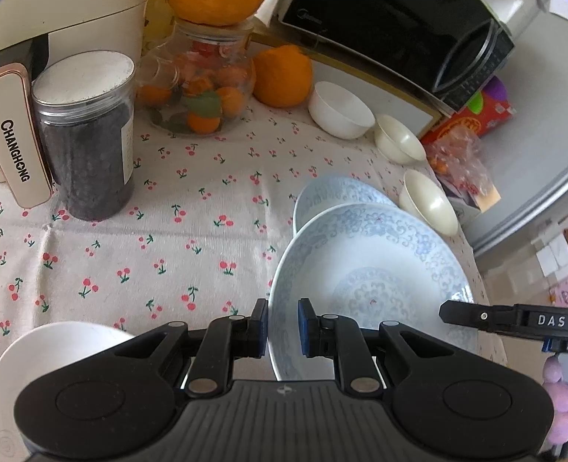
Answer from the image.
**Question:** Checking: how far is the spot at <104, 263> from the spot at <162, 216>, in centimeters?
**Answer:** Around 6.4 centimeters.

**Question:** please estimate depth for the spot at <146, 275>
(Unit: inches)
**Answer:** About 7.4 inches.

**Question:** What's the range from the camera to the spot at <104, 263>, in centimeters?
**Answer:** Maybe 17.7 centimeters.

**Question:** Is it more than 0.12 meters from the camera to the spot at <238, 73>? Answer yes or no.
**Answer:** Yes

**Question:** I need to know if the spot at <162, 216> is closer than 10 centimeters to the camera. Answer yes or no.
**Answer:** No

